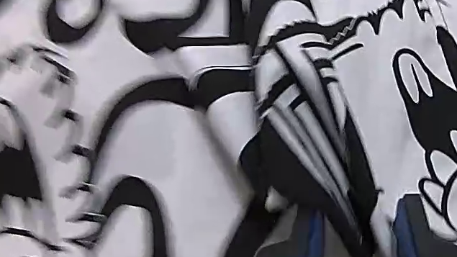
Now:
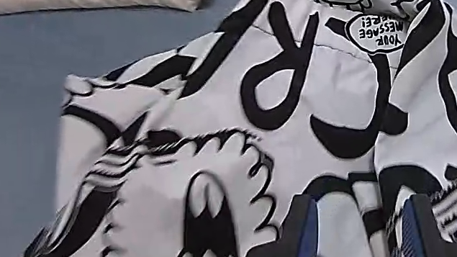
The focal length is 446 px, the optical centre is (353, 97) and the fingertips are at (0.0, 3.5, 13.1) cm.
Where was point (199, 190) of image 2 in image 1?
out of view
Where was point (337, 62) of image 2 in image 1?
out of view
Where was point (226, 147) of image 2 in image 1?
[17, 67]
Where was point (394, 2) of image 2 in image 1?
out of view
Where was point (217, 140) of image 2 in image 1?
[9, 61]
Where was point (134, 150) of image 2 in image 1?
out of view
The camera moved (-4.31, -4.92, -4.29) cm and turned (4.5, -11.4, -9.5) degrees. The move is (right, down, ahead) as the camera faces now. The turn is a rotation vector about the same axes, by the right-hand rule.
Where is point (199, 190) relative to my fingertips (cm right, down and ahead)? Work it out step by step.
In image 1: out of view, so can't triangulate
Depth by eye ≈ 22.8 cm
Right of the camera ≈ -8.3 cm
Down from the camera ≈ 5.0 cm
From the fingertips = (right, down, depth) - fingertips = (-8.3, 5.0, 22.8) - (0.0, 3.5, 13.1) = (-8.3, 1.5, 9.7) cm
Is that point where the fingertips would close? no
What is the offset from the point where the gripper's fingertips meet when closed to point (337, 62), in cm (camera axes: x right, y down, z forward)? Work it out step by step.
In image 1: out of view, so can't triangulate
Depth by eye ≈ 30.3 cm
Right of the camera = (x - centre x) × depth / focal length = (337 - 353) × 30.3 / 446 = -1.1 cm
Down from the camera = (y - centre y) × depth / focal length = (62 - 97) × 30.3 / 446 = -2.4 cm
From the fingertips = (right, down, depth) - fingertips = (-1.1, -2.4, 30.3) - (0.0, 3.5, 13.1) = (-1.1, -5.9, 17.2) cm
Is that point where the fingertips would close? no
